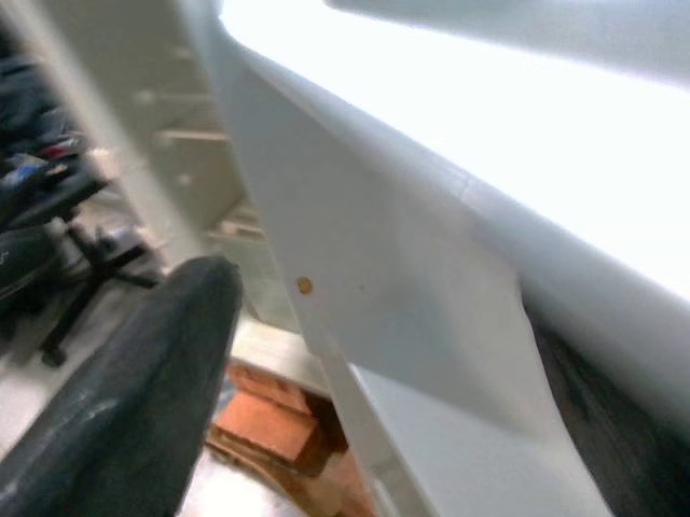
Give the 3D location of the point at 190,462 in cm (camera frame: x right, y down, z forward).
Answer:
(-2.4, 3.4, 7.0)

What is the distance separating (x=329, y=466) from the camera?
2.835 ft

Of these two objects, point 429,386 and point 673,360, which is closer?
point 673,360

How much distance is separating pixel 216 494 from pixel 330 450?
0.24 m

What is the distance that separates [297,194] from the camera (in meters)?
0.25

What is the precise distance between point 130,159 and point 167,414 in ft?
1.96

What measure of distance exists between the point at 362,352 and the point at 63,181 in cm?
84.8

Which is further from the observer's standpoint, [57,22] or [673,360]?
[57,22]

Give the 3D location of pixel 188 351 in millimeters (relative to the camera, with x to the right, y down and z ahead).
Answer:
(-25, 16, 70)

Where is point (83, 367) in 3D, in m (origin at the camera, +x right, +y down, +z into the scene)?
(-0.036, 0.016, 0.061)

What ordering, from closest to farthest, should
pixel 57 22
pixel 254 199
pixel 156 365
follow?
pixel 156 365
pixel 254 199
pixel 57 22

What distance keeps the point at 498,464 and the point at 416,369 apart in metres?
0.07

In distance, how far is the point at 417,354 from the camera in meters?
0.28

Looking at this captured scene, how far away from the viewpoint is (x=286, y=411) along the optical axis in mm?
902

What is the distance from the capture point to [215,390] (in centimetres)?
8.0

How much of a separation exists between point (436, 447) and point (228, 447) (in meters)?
0.75

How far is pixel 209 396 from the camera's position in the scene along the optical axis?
0.08 metres

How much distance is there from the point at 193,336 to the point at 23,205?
1014 millimetres

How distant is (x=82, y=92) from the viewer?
51.8 centimetres

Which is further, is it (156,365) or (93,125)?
(93,125)

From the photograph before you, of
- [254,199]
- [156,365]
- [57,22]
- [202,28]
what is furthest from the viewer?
[57,22]

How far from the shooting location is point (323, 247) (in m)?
0.27

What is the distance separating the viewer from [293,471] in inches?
33.09
